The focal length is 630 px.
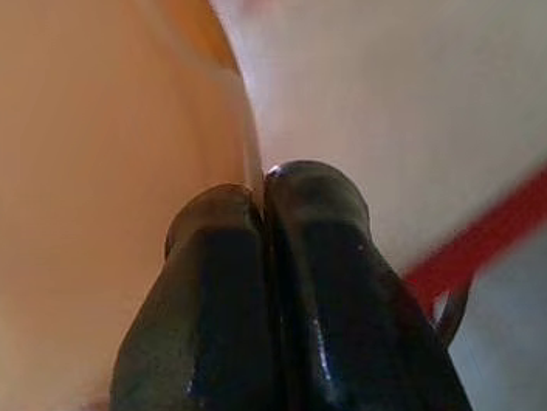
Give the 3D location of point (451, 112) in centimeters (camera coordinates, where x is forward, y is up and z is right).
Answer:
(12.8, 1.9, 3.6)

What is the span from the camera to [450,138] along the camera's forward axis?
12.6 cm

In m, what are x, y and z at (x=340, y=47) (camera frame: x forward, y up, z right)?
(0.156, 0.040, 0.017)

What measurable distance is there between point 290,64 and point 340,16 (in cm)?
1.8

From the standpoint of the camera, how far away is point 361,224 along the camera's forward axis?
82 millimetres

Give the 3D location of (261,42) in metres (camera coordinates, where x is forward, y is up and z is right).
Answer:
(0.176, 0.047, -0.004)

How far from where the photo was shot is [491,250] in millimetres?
119

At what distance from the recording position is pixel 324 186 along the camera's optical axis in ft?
0.291

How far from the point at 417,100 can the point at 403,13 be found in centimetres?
2.7

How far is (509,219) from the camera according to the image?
4.59 inches

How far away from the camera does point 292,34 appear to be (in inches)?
6.67

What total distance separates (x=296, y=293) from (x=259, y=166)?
0.043 m

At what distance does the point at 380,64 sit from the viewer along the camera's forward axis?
0.477ft

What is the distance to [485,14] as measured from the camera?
0.134 metres

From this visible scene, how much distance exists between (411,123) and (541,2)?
1.38 inches

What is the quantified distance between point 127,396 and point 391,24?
4.56 inches

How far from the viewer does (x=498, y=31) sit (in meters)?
0.131
